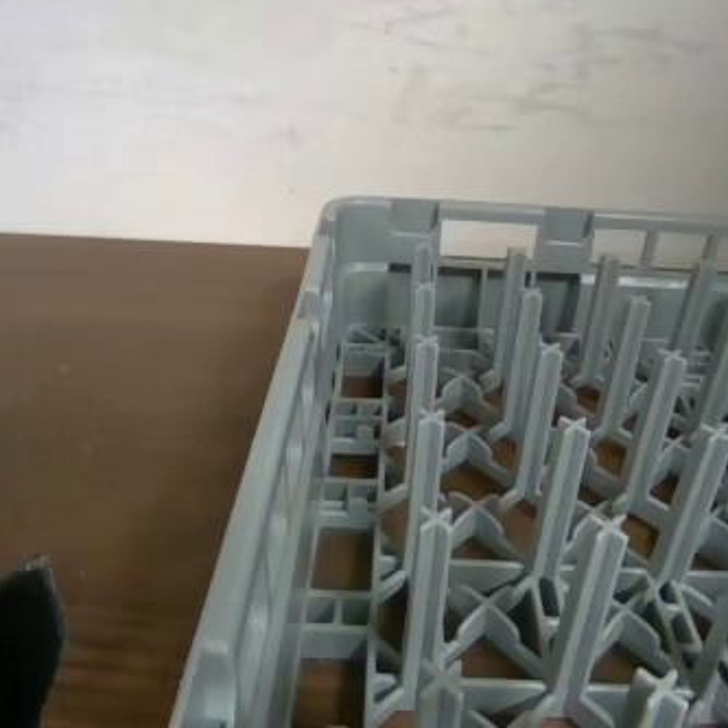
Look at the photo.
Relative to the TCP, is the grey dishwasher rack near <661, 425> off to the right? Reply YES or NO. YES
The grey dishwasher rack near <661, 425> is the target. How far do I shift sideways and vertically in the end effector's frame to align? You'd move 12.4cm to the right and 10.8cm down.
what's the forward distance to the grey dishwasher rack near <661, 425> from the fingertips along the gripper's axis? 21.6cm in the pointing direction.
